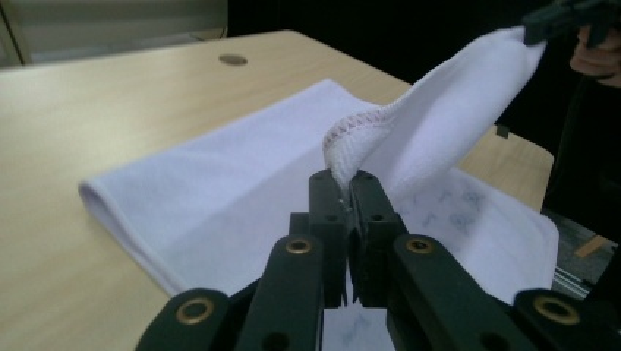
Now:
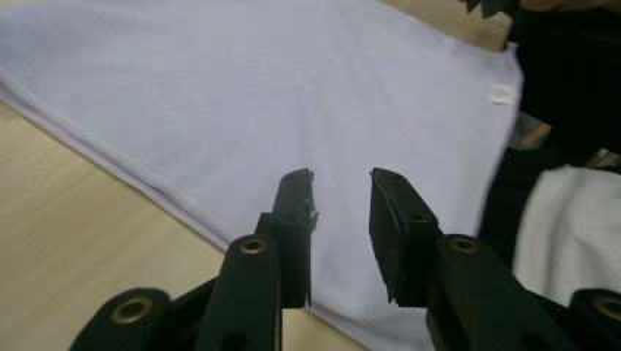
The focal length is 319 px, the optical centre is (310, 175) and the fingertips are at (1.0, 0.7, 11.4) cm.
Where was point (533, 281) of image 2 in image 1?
out of view
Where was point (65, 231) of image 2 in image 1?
out of view
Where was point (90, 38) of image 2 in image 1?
[187, 186]
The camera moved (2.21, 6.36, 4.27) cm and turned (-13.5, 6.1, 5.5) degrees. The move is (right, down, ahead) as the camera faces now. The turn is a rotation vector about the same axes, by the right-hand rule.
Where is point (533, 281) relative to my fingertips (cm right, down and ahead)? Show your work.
In image 1: out of view, so can't triangulate
Estimated depth ≈ 24.8 cm
Right of the camera ≈ 17.6 cm
Down from the camera ≈ 8.3 cm
From the fingertips = (right, down, depth) - fingertips = (17.6, 8.3, 24.8) - (1.0, 0.7, 11.4) = (16.6, 7.6, 13.4) cm
Between the fingers? no
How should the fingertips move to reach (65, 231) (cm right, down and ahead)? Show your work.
In image 1: out of view, so can't triangulate
Estimated depth ≈ 16.6 cm
Right of the camera ≈ -12.9 cm
Down from the camera ≈ 3.0 cm
From the fingertips = (right, down, depth) - fingertips = (-12.9, 3.0, 16.6) - (1.0, 0.7, 11.4) = (-13.9, 2.3, 5.2) cm
Between the fingers? no
